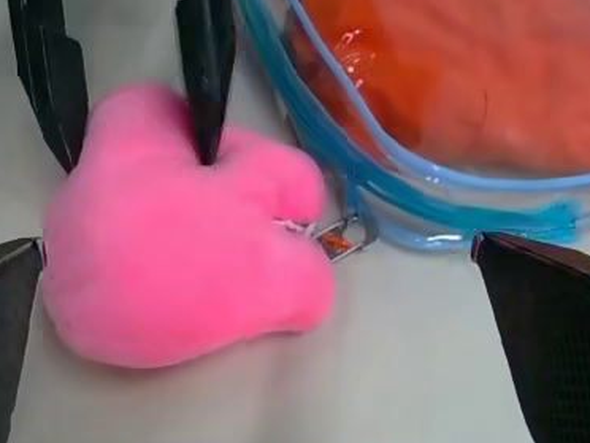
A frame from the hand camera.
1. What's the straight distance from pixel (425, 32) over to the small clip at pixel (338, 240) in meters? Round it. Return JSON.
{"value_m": 0.09}
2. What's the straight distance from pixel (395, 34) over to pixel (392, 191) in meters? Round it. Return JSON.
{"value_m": 0.07}
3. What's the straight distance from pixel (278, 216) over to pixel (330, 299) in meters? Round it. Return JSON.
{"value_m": 0.03}
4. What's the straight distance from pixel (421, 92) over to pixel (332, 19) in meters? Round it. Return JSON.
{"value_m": 0.05}
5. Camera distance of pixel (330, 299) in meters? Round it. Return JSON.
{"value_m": 0.20}
